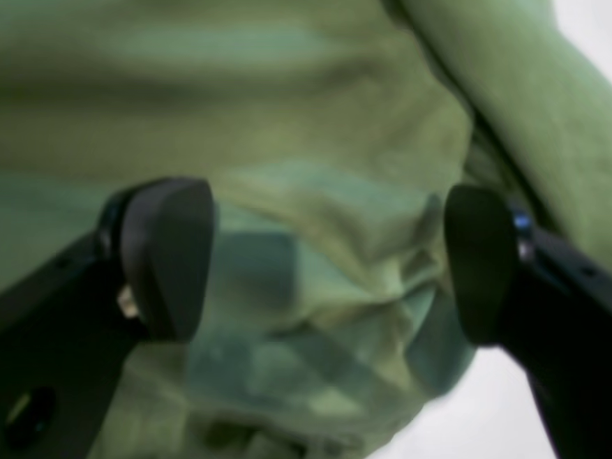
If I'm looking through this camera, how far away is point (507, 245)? 7.3 centimeters
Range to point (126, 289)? 7.7 centimeters
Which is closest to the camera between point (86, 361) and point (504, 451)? Point (86, 361)
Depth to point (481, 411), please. 20.7 centimeters
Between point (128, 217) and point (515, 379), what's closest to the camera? Point (128, 217)
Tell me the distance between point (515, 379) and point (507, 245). 17.4 centimeters
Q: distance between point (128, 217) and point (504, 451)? 24.0 centimeters
